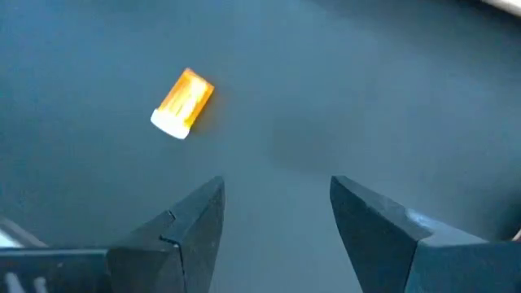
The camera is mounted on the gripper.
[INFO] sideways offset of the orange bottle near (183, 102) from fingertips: 9.8 cm to the left
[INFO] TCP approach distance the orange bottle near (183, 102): 20.6 cm
